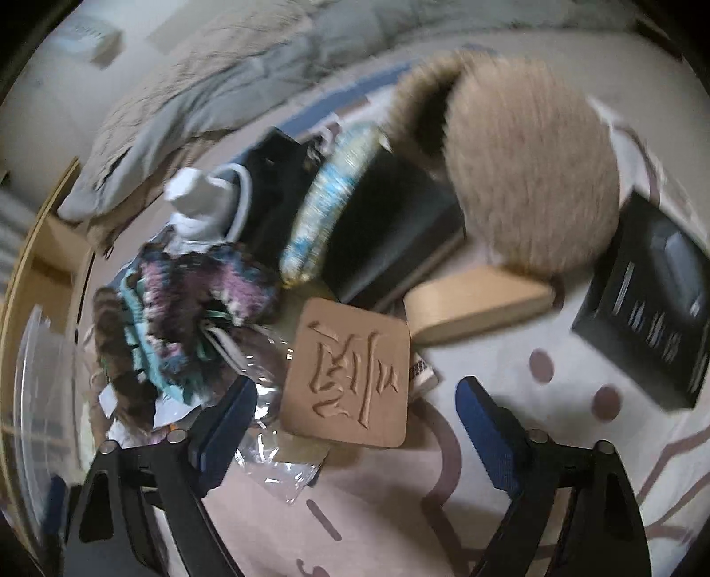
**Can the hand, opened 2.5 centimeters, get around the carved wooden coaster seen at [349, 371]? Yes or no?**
No

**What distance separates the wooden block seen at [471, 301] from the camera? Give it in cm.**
About 12.2 centimeters

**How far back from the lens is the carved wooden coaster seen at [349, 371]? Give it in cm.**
About 12.5 centimeters

